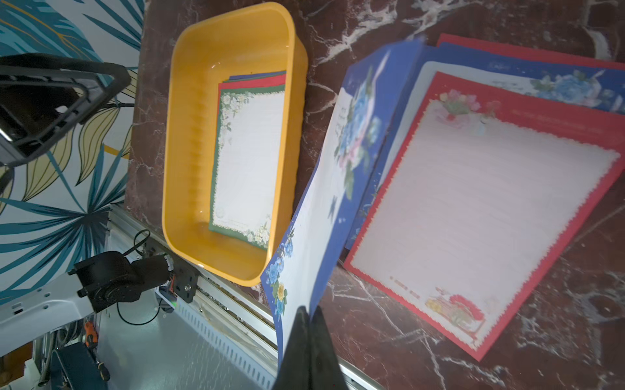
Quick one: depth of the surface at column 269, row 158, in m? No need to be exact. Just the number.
0.36
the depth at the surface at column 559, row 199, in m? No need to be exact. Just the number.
0.20
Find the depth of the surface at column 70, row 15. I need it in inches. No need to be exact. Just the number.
19
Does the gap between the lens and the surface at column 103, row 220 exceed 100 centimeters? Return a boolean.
false
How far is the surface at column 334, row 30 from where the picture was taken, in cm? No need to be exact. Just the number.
31
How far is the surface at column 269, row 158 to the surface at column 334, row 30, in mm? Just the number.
197
